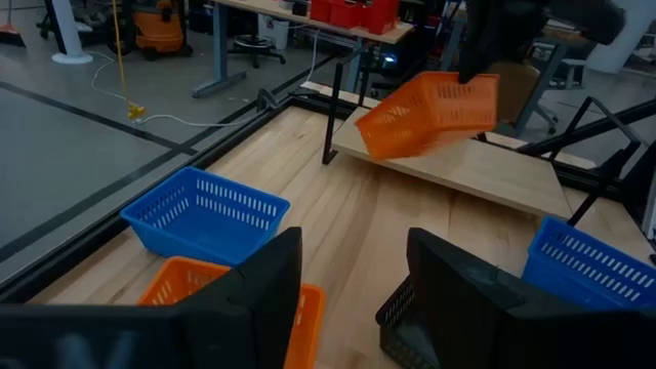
If only the right half of the picture were kept, would the orange shop vacuum be cropped out?
Answer: Yes.
With pixel x increasing to the right, is the orange shop vacuum's x-coordinate minus the image centre's x negative or positive?
Answer: Negative.
